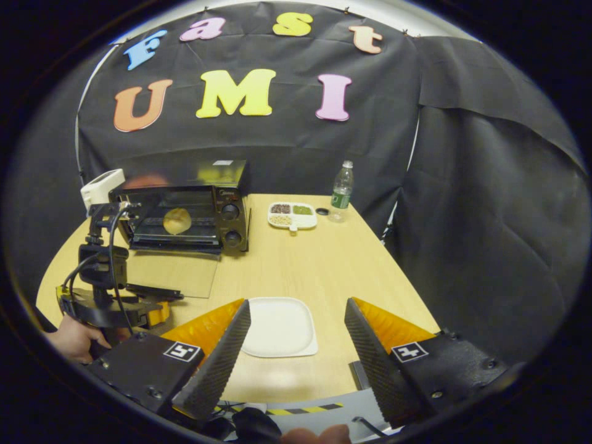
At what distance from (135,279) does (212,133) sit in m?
0.759

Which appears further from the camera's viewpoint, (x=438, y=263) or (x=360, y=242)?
(x=438, y=263)

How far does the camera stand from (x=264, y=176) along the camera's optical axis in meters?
0.903

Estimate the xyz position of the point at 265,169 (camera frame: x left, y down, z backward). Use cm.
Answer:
(14.3, -27.7, -89.0)

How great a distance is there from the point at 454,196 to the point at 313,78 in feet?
2.915

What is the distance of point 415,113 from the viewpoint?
0.784 metres

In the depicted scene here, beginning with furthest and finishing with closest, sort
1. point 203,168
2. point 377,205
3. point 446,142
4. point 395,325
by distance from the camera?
1. point 377,205
2. point 446,142
3. point 203,168
4. point 395,325

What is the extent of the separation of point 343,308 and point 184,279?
34.9 cm

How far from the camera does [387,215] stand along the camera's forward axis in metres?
1.077

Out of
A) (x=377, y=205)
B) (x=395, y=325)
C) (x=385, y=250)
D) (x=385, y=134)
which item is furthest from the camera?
(x=377, y=205)

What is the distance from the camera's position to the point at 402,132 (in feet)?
2.750

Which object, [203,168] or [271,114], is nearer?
[203,168]

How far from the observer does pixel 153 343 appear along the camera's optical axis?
0.194 feet

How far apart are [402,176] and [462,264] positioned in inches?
24.85

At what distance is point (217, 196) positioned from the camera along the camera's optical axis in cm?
38.6

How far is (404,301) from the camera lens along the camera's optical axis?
35.9 centimetres

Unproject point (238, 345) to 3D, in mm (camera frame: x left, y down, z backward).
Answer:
(39, 93, -104)

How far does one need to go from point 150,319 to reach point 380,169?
1.101 m

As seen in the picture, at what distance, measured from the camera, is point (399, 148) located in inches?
34.94

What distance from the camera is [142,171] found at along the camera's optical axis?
700mm

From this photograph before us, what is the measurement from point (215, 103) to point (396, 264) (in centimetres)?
102.1

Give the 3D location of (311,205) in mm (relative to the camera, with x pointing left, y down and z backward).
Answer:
(-58, -71, -726)

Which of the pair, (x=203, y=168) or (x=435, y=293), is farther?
(x=435, y=293)
